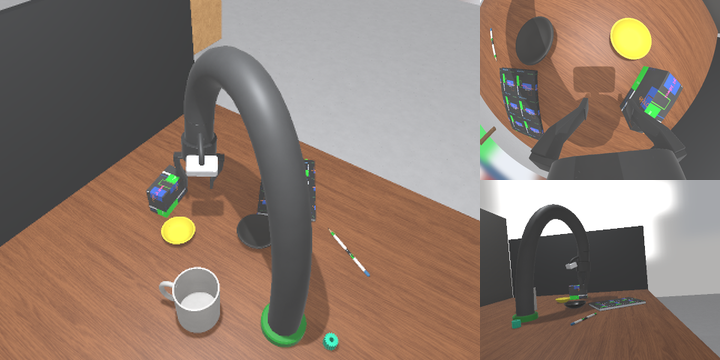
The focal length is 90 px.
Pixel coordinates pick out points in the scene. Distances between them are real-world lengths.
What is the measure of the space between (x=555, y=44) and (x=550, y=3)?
0.108m

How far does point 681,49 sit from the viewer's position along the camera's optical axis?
0.527ft

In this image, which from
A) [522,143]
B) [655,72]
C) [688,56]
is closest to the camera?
[655,72]

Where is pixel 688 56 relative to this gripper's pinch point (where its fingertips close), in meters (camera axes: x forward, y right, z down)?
(0.035, 0.233, -0.113)

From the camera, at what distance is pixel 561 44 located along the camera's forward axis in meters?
0.156

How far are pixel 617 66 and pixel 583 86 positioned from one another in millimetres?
77

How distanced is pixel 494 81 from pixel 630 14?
43.1 centimetres

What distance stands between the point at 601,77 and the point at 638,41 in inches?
4.12

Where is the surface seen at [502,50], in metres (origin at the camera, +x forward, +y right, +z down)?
(0.142, -0.275, -0.110)

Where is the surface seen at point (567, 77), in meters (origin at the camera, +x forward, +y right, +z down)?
(0.177, -0.065, -0.026)

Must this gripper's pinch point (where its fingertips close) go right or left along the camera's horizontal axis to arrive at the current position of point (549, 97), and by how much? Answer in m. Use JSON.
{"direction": "left", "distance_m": 0.123}

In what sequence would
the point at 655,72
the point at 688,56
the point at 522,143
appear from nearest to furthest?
1. the point at 655,72
2. the point at 688,56
3. the point at 522,143

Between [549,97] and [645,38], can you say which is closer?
[645,38]

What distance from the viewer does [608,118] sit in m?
0.210

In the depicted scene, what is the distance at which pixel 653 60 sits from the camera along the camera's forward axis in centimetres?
17.1

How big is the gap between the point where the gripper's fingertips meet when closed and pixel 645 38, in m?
0.142

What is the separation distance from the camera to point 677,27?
14.2 cm

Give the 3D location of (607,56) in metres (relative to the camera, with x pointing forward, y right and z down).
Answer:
(0.168, 0.015, -0.062)

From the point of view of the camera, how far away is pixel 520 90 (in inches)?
6.69

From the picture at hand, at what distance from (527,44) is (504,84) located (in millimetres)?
139

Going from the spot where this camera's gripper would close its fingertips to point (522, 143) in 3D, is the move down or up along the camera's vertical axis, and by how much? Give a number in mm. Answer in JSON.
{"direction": "down", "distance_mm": 1171}

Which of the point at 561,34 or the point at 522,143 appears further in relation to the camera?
the point at 522,143

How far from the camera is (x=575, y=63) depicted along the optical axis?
0.555 ft

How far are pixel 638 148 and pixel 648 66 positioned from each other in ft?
0.869

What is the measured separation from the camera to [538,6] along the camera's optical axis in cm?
12.0

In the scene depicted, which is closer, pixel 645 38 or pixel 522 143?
pixel 645 38

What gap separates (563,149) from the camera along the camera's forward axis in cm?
24.8
